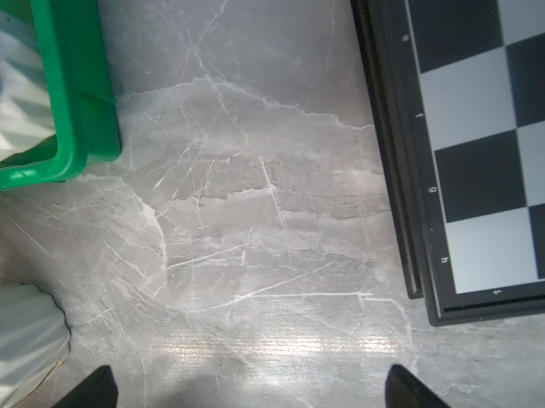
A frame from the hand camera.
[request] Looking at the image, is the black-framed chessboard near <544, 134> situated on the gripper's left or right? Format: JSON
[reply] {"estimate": "right"}
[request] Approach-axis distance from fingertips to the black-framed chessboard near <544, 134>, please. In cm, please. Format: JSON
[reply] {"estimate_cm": 7.0}
